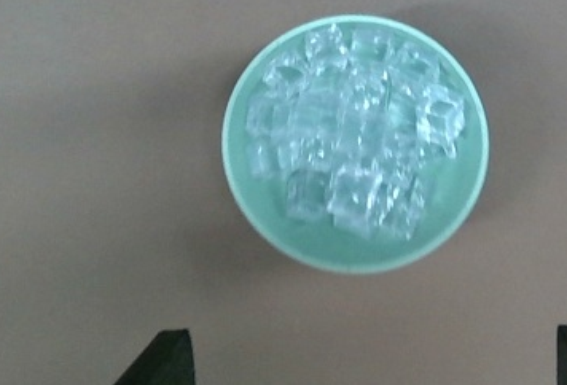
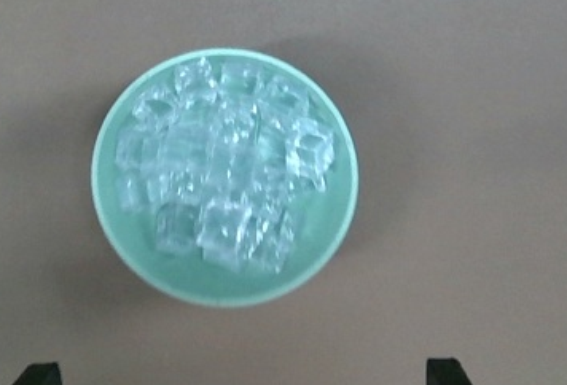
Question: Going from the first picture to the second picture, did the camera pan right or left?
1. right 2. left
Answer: 1. right

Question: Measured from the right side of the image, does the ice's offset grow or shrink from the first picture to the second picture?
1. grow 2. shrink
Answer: 1. grow

